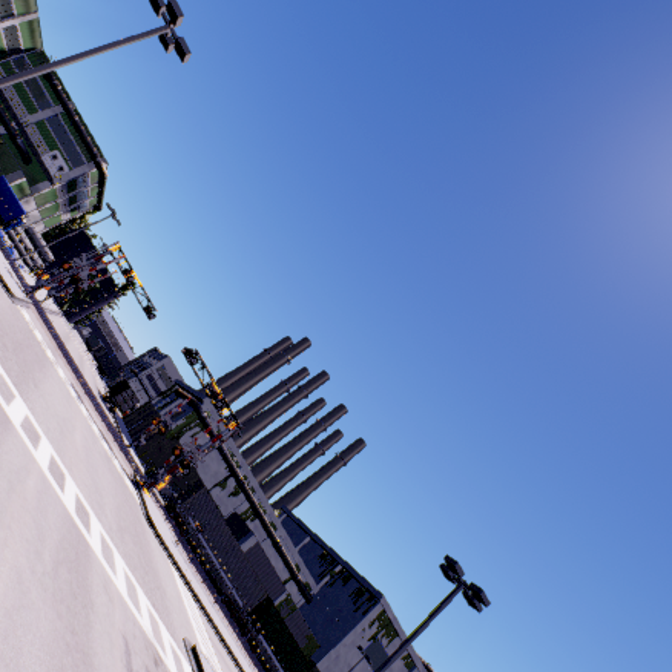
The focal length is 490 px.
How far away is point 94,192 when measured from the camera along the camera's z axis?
230 ft

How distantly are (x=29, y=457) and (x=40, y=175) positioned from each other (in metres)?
57.1

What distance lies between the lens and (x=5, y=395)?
41.4 feet

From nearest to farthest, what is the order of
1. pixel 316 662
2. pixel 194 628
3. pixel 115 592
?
1. pixel 115 592
2. pixel 194 628
3. pixel 316 662

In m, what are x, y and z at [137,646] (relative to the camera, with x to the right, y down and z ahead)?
(-4.78, 7.20, 12.01)

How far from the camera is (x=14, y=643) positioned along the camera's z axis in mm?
6247

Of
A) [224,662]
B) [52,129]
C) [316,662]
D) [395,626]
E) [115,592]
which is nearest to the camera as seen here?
[115,592]

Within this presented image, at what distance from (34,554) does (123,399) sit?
54.4m

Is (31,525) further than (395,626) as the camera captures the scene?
No

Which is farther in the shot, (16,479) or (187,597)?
(187,597)

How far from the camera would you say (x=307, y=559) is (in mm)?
78375

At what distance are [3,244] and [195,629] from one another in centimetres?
3447

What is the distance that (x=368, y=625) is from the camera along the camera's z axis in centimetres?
6460

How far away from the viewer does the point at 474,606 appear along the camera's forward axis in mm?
22504

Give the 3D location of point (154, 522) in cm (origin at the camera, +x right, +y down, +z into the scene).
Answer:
(-1123, 1107, 3013)

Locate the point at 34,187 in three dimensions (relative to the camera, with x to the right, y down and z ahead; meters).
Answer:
(-37.21, -18.24, 54.64)

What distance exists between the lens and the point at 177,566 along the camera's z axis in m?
30.4

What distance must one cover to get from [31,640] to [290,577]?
69.2 metres

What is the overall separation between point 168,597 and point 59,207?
6546 centimetres

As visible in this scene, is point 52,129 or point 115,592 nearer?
point 115,592

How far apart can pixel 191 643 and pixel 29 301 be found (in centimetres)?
2568

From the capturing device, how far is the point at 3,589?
264 inches

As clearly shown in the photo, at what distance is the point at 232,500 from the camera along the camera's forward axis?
216 ft
